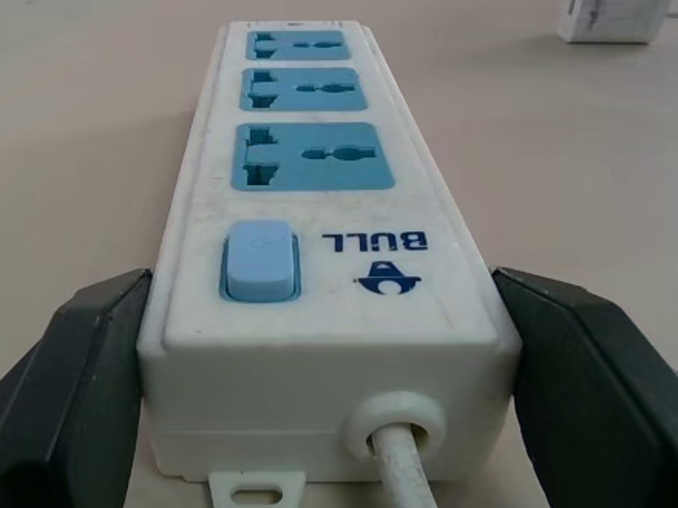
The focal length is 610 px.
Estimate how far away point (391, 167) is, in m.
0.130
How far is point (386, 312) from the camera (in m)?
0.092
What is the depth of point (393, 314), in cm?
9.1
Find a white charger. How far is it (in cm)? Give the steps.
Position in the image: (616, 3)
Opposite edges: (567, 3), (669, 3)
Apparent size = 669 - 567 = 102 px
Real size: about 5.0 cm
Distance from the camera = focal length * real size / apparent size = 610 * 5.0 / 102 = 29.9 cm
